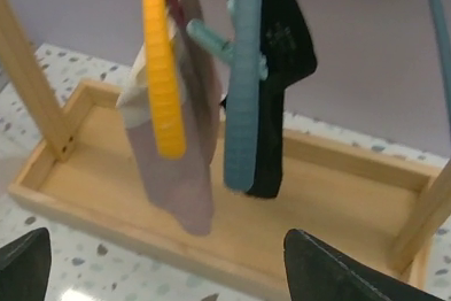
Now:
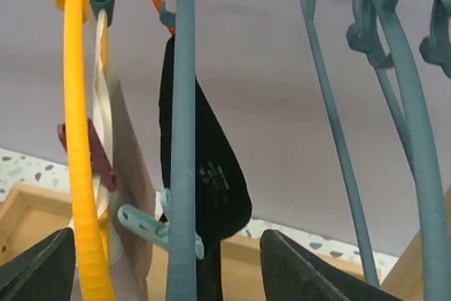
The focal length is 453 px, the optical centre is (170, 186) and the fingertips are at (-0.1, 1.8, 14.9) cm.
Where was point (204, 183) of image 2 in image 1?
[271, 46]
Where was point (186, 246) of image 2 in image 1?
[250, 60]
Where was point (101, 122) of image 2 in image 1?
out of view
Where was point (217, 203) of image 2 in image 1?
[282, 64]
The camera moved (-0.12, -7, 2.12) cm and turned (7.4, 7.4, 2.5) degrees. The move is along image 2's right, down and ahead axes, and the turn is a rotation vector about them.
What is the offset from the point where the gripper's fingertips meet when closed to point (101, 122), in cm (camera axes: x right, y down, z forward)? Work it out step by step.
In image 1: out of view, so can't triangulate
Estimated depth ≈ 31.1 cm
Right of the camera = (x - centre x) * depth / focal length = (101 - 170) * 31.1 / 453 = -4.7 cm
Down from the camera = (y - centre y) * depth / focal length = (122 - 186) * 31.1 / 453 = -4.4 cm
Offset = (right, down, depth) - fingertips = (-4.7, -4.4, 31.1) - (-0.1, 1.8, 14.9) = (-4.6, -6.2, 16.2) cm
Between the fingers? no
